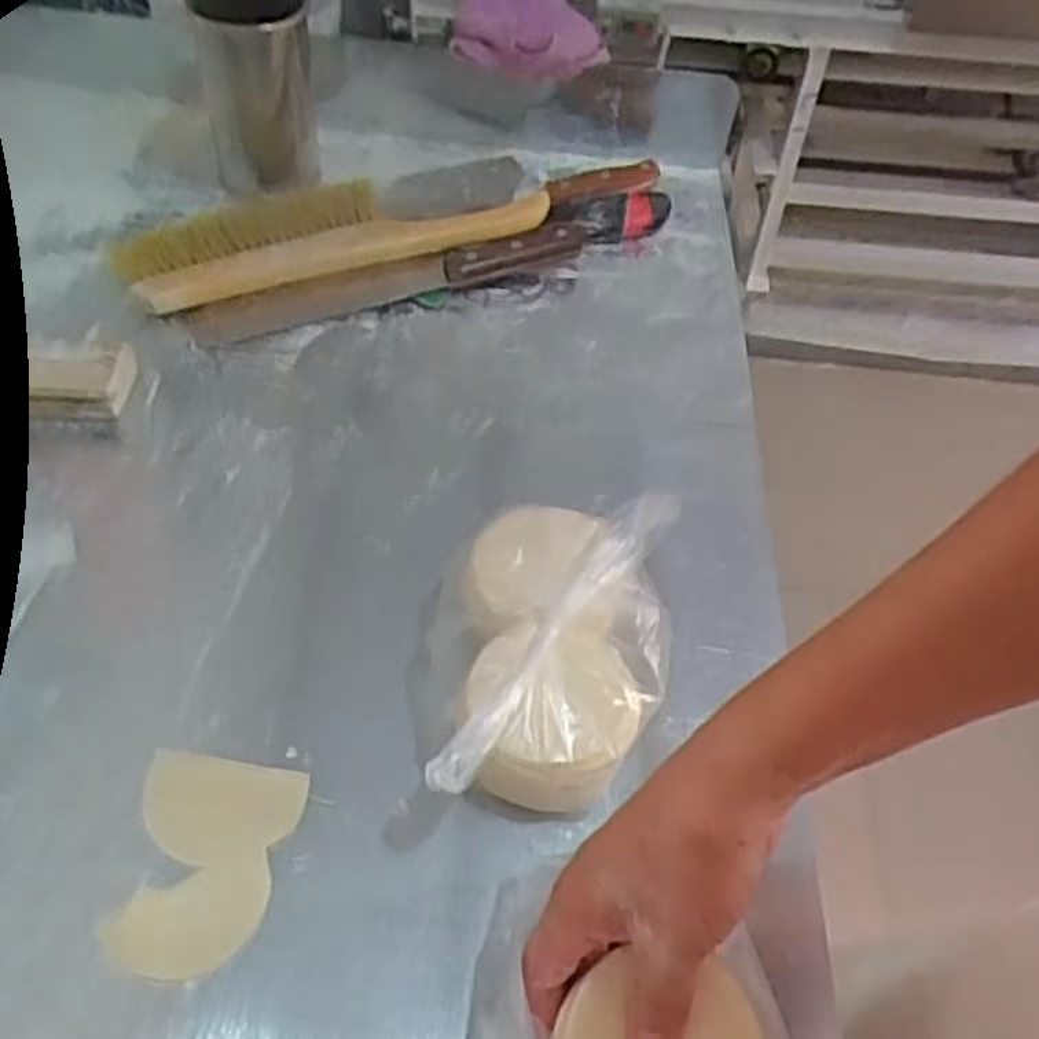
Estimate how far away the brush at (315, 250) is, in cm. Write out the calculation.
Edge pixels: (137, 297), (549, 202)
Physical size across the line of sight ≈ 34.0 cm
Size in pixels = √((549 - 137)² + (297 - 202)²) = 423 px
Focal length ≈ 980 px
Depth = focal length × physical size / size in pixels = 980 × 34.0 / 423 = 78.8 cm
